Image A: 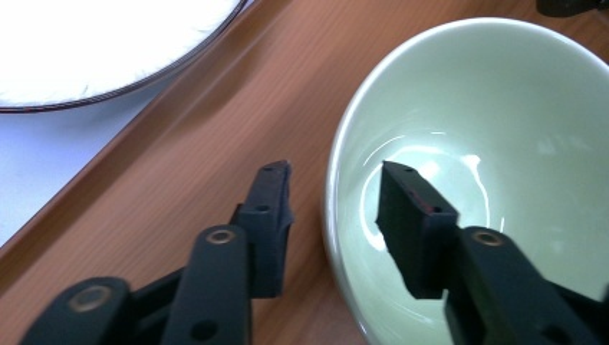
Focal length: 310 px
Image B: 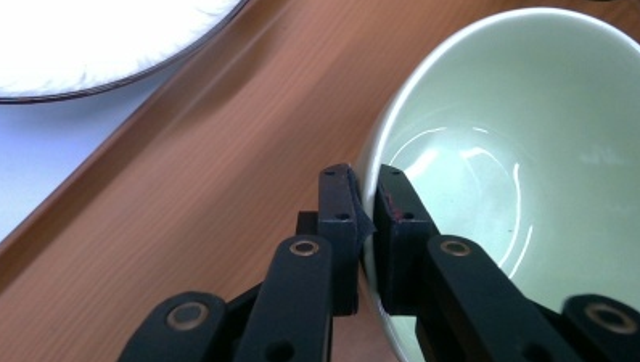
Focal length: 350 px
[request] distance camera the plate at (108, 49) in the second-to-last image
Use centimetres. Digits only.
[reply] 13.0
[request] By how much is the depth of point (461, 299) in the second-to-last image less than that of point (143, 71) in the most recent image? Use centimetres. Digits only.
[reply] 4.8
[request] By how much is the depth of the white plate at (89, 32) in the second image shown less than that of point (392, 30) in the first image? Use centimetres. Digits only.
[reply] 3.3
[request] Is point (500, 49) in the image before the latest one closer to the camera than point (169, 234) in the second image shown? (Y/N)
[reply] Y
